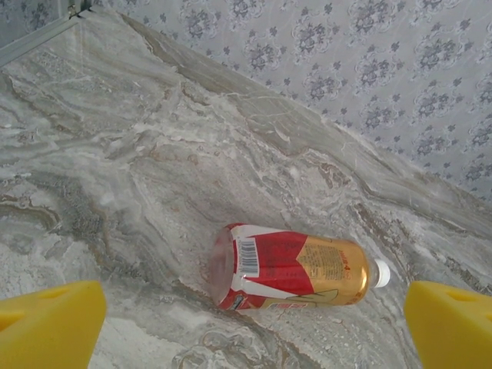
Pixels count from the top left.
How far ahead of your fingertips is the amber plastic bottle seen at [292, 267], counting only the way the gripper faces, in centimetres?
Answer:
I'd say 12.6 cm.
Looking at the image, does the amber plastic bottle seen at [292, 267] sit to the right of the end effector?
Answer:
Yes
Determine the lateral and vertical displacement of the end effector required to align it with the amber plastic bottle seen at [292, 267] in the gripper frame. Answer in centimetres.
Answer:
Shift 3.2 cm to the right and 9.7 cm down.
